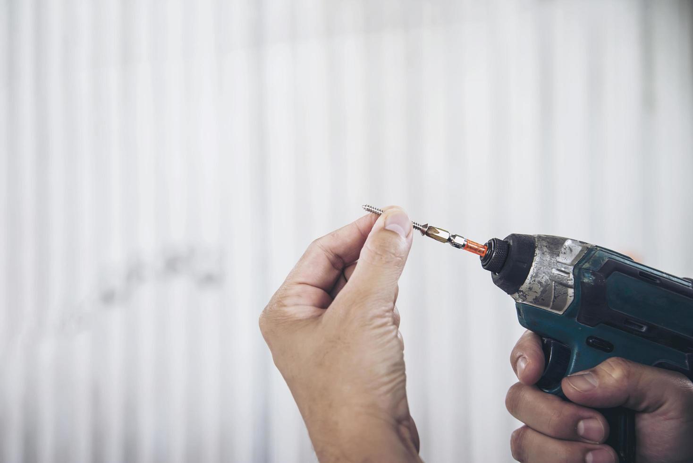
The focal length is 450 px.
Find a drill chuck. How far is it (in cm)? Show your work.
Position in the image: (509, 261)
Edge pixels: (499, 287), (519, 234)
Span in pixels = √((519 - 499)² + (287 - 234)²) = 57 px
True span ≈ 3.9 cm
Distance = focal length × true span / span in pixels = 450 × 3.9 / 57 = 30.8 cm
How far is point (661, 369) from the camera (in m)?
0.32
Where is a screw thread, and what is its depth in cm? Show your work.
Position in the image: (381, 211)
Edge pixels: (362, 206), (426, 229)
Span in pixels = √((426 - 362)² + (229 - 206)²) = 68 px
True span ≈ 4.9 cm
Distance = focal length × true span / span in pixels = 450 × 4.9 / 68 = 32.4 cm
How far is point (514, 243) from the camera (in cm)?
31.0
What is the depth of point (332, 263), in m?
0.35
